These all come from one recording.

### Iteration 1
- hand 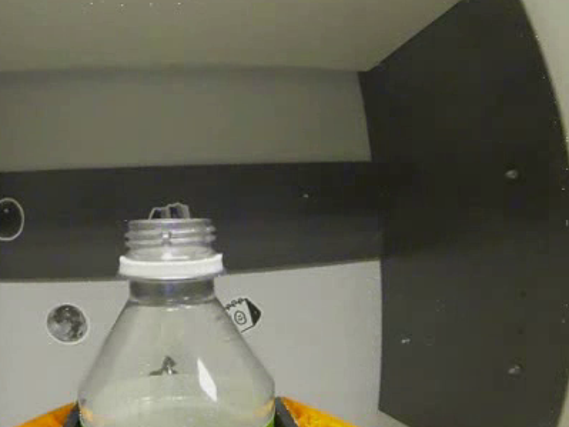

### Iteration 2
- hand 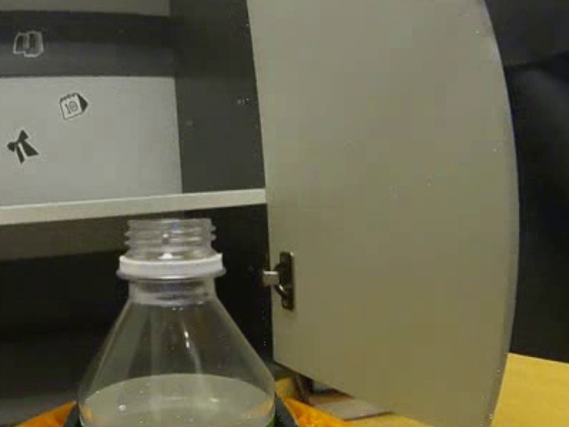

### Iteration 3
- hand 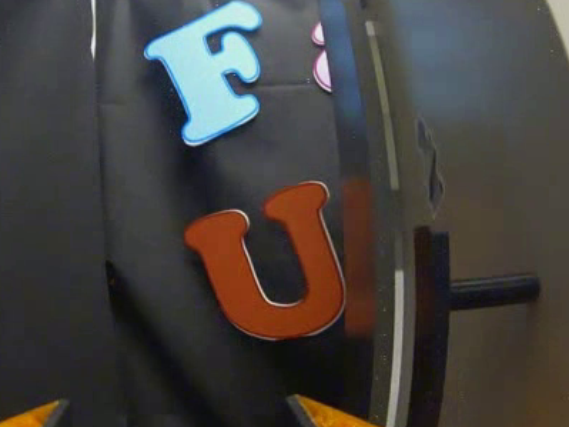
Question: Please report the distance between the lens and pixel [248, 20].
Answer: Approx. 92.9 cm

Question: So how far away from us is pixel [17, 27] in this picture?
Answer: Approx. 66.0 cm

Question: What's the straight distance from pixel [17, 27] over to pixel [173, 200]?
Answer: Approx. 50.3 cm

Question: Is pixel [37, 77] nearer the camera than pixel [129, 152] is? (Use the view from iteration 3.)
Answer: Yep

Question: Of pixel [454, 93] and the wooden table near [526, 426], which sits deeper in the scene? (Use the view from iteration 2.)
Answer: The wooden table near [526, 426]

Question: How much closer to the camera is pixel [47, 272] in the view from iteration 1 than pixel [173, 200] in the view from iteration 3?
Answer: 55.9 cm

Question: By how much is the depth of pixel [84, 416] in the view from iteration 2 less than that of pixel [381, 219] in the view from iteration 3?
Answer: 22.3 cm

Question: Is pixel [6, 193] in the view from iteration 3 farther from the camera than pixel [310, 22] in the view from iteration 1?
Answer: Yep

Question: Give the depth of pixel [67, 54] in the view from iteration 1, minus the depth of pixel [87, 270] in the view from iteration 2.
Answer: -23.4 cm

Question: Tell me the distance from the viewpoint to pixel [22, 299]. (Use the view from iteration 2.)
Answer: Approx. 54.1 cm

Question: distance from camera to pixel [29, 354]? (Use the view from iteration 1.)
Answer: Approx. 36.6 cm

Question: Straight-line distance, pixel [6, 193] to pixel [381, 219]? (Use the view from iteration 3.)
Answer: Approx. 60.8 cm

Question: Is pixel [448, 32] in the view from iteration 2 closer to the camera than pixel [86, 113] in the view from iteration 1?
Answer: Yep

